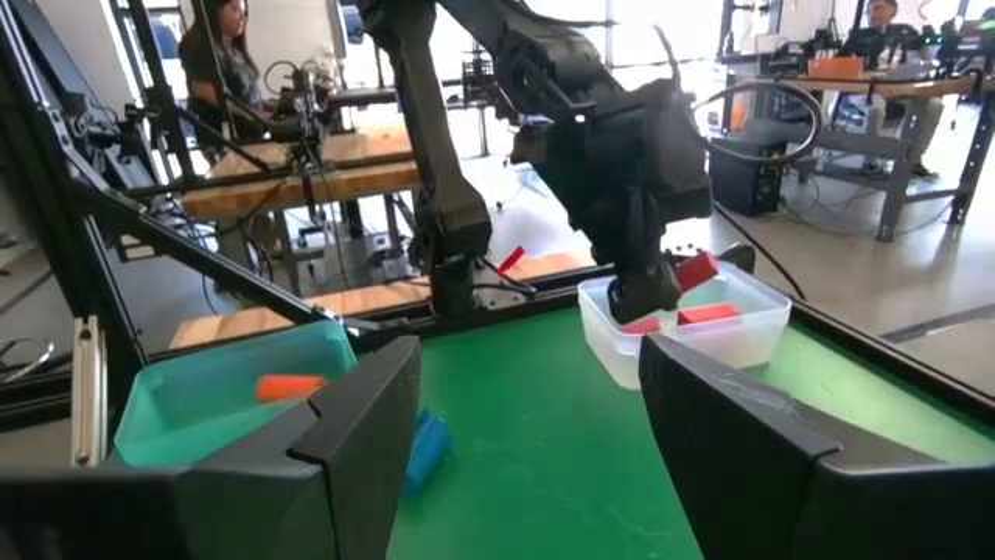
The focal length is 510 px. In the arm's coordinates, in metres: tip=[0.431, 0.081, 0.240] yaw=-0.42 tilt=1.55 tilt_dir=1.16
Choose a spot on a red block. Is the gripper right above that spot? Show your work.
Red block: at (695, 271)
Going straight down, the gripper lands: below the picture
Offset right in the picture ≈ 0.161 m
Offset up in the picture ≈ 0.343 m
Picture right, in the arm's axes = (cos(yaw), sin(yaw)) = (cos(-0.42), sin(-0.42)) = (0.913, -0.408)
Picture up, in the arm's axes = (-sin(yaw), cos(yaw)) = (0.408, 0.913)
Move = offset right · picture right + offset up · picture up = 0.161 · (0.913, -0.408) + 0.343 · (0.408, 0.913) = (0.287, 0.247) m
New position = tip + move = (0.431, 0.081) + (0.287, 0.247) = (0.718, 0.328) m
Distance to move = √(0.287² + 0.247²) = 0.379 m
Lined up (within 0.02 m)? 0.379 ≥ 0.02, so no
